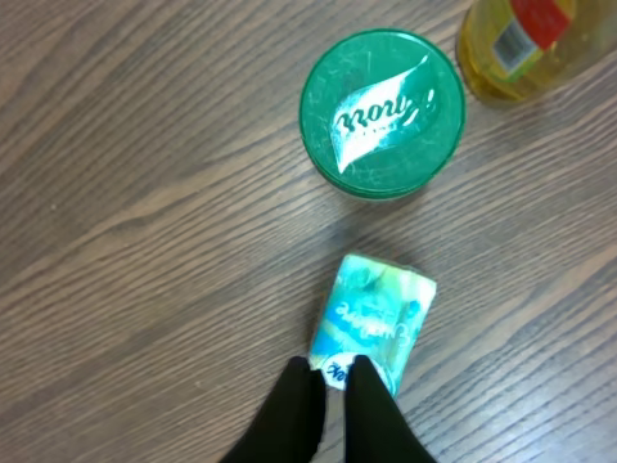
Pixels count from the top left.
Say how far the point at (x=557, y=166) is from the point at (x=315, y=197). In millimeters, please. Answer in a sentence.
The real-world distance between the point at (x=557, y=166) and the point at (x=315, y=197) is approximately 139 mm.

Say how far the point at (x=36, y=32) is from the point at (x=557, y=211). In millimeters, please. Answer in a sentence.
The real-world distance between the point at (x=36, y=32) and the point at (x=557, y=211) is approximately 338 mm.

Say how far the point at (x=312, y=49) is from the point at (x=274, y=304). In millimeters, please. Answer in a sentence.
The real-world distance between the point at (x=312, y=49) and the point at (x=274, y=304) is approximately 154 mm.

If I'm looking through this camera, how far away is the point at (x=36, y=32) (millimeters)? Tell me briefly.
The point at (x=36, y=32) sits 269 mm from the camera.

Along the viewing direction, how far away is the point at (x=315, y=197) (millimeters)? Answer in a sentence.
As far as I can tell, the point at (x=315, y=197) is 250 mm from the camera.

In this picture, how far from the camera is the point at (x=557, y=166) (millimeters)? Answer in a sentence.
The distance between the lens and the point at (x=557, y=166) is 233 mm.

